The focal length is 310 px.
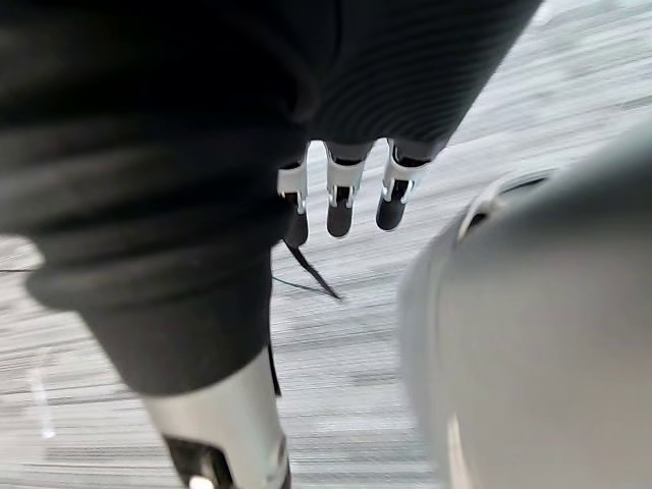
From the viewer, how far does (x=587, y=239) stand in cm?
16.1

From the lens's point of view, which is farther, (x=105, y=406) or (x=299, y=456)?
(x=105, y=406)

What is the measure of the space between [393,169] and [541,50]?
661 millimetres

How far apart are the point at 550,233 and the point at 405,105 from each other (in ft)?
0.481

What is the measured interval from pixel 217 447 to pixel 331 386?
1.746 feet

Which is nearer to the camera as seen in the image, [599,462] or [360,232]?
[599,462]

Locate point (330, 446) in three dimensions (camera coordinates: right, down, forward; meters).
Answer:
(0.021, 0.325, 0.532)

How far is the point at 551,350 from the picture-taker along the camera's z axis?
16.8cm

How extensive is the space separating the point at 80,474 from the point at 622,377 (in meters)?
1.001

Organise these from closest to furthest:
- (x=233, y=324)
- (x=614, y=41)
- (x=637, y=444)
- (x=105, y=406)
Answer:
(x=233, y=324), (x=637, y=444), (x=614, y=41), (x=105, y=406)

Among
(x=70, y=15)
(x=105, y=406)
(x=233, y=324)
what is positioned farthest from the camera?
(x=105, y=406)

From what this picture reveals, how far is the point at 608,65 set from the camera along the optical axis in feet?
1.717

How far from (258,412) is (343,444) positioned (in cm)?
54.4

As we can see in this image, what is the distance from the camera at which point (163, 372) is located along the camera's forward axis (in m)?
0.055

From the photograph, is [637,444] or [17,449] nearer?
[637,444]

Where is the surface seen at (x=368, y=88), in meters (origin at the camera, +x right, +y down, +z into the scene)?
(0.012, -0.039, 0.072)

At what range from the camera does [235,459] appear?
2.55 inches

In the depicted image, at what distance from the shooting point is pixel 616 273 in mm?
149

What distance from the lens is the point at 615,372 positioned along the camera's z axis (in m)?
0.147

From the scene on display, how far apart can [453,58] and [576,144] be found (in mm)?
618

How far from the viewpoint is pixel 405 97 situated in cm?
7.7

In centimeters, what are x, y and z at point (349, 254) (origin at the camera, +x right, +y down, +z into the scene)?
(6.2, -0.7, 60.6)

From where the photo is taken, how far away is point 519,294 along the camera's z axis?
183 millimetres
